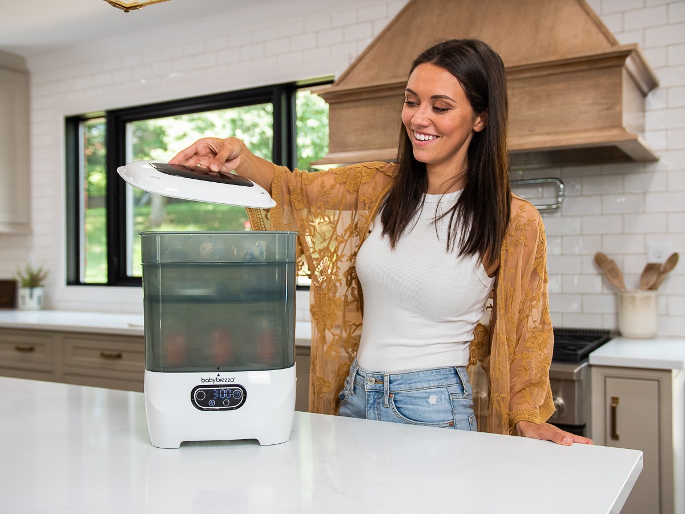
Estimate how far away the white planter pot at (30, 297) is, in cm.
381.8
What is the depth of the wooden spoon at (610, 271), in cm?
245.3
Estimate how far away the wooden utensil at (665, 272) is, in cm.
235.7
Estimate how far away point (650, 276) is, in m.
2.391
